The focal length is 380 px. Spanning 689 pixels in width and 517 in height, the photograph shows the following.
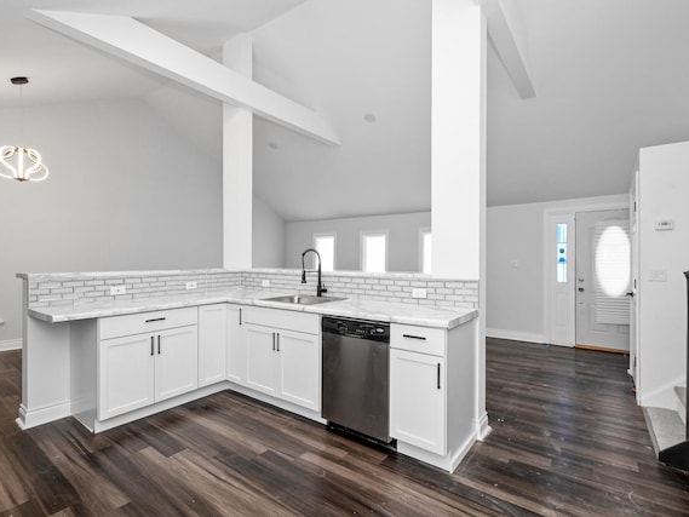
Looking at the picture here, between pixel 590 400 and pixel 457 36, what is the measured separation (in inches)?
124

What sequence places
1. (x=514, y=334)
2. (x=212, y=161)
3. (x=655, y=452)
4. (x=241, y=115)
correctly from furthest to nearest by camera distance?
1. (x=212, y=161)
2. (x=514, y=334)
3. (x=241, y=115)
4. (x=655, y=452)

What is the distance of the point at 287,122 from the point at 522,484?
4.33 metres

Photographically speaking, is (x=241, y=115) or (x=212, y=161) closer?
(x=241, y=115)

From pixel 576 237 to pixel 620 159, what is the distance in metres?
1.19

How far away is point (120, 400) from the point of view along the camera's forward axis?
8.93ft

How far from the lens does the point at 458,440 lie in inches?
92.2

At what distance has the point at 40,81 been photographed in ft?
13.3

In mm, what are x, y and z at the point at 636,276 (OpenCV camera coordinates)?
(2594, 162, 3391)

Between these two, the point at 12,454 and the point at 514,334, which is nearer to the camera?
the point at 12,454

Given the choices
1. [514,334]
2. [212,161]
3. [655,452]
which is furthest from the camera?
[212,161]

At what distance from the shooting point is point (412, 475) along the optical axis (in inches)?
85.7

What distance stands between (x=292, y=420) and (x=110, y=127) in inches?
211

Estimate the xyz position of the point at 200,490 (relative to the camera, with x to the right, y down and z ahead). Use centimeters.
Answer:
(-77, 124, 202)

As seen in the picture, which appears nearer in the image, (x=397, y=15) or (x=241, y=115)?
(x=397, y=15)

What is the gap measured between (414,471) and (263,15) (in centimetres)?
435

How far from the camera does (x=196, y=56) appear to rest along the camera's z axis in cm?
371

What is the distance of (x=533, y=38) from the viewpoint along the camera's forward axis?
340cm

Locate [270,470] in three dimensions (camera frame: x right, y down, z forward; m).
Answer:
(-0.43, 1.24, 2.21)

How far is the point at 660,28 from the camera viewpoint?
3.12 m

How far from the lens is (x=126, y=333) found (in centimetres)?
275

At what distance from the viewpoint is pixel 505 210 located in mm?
5765

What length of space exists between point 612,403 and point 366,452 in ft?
7.49
